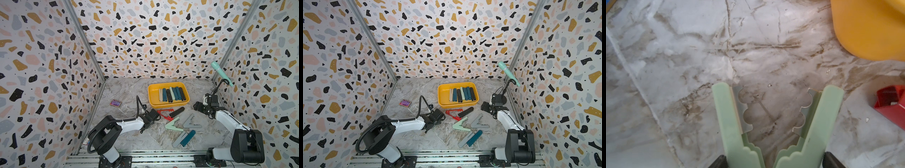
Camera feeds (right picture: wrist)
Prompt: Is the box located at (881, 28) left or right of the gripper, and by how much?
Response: Just about 71 millimeters to the right.

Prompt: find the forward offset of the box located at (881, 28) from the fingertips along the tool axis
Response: Something like 26 millimeters.

